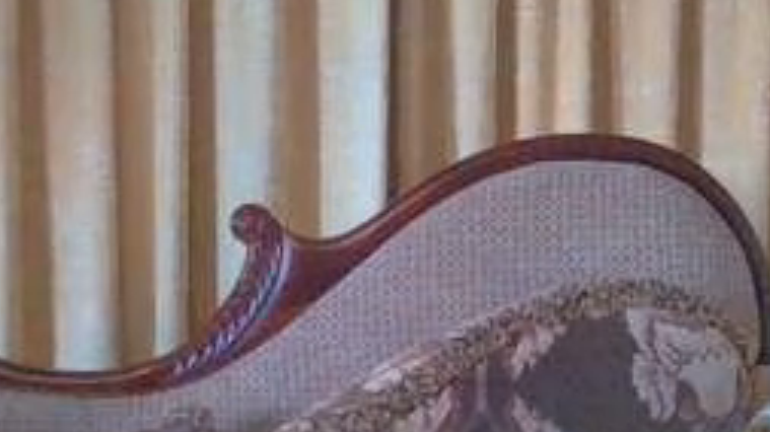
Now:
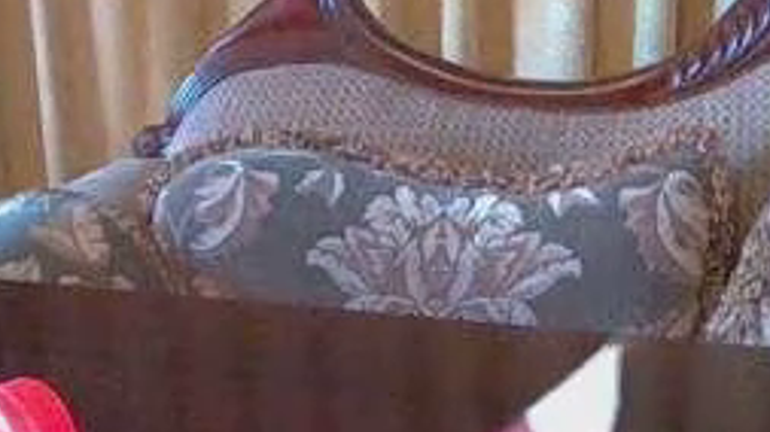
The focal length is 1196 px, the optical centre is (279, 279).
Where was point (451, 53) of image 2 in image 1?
out of view
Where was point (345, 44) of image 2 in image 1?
out of view
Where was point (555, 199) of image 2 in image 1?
out of view
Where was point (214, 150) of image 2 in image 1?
out of view
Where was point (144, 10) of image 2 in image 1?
out of view
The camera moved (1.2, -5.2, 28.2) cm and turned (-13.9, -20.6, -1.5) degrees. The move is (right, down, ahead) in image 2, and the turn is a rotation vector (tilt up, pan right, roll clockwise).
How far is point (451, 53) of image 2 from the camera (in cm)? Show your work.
In image 1: out of view, so can't triangulate
Depth by eye: about 214.4 cm
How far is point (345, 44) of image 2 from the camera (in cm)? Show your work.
In image 1: out of view, so can't triangulate
Depth by eye: about 165.7 cm
